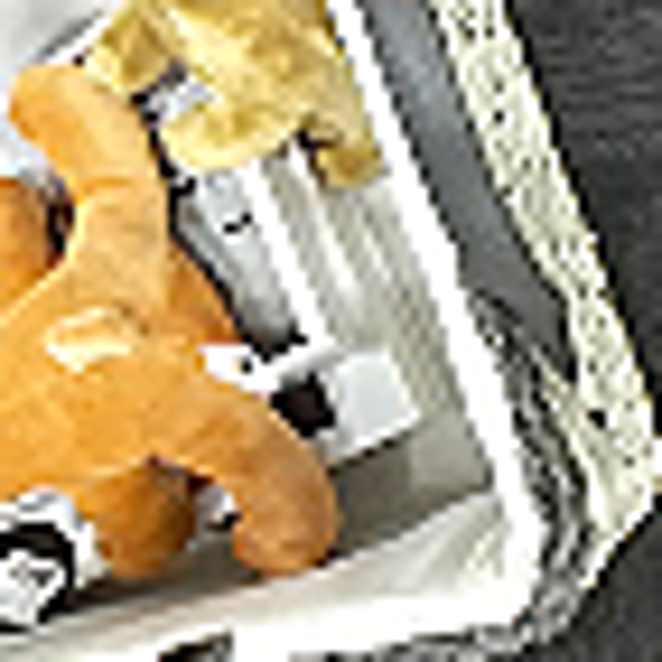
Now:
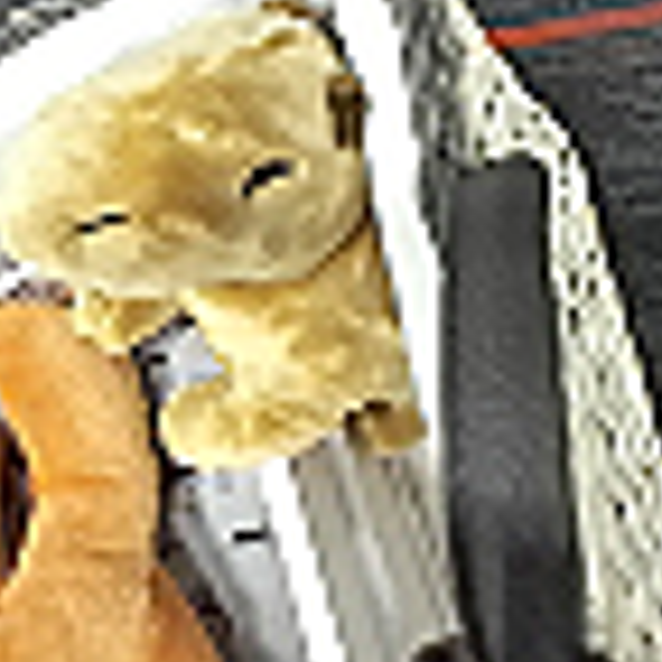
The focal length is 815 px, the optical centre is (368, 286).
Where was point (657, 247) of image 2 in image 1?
[550, 25]
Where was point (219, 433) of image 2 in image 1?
[205, 133]
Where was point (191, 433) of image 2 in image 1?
[185, 135]
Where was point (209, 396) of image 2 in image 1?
[197, 111]
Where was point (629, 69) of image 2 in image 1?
out of view
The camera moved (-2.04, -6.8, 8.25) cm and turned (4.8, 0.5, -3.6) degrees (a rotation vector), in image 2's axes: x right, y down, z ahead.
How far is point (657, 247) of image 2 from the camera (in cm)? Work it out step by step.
In image 1: (550, 25)
Lens distortion: small
With the camera's turn undone = (550, 25) rotated by (-4.8, -0.5, 3.6) degrees = (552, 110)
Parallax in y = 110 - 247 = -137 px
Pixels from centre = 110 - 286 = -176 px
Depth = (focal length · move down - pixels from centre · move ahead) / parallax = (815 · (-6.8) - (-176) · 8.25) / (-137) = (-5542 - (-1452)) / (-137) = -4090 / (-137) = 29.9 cm
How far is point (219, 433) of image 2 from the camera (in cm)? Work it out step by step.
In image 1: (205, 133)
Lens distortion: small
With the camera's turn undone = (205, 133) rotated by (-4.8, -0.5, 3.6) degrees = (207, 193)
Parallax in y = 193 - 433 = -240 px
Pixels from centre = 193 - 286 = -93 px
Depth = (focal length · move down - pixels from centre · move ahead) / parallax = (815 · (-6.8) - (-93) · 8.25) / (-240) = (-5542 - (-767.25)) / (-240) = -4774.75 / (-240) = 19.9 cm
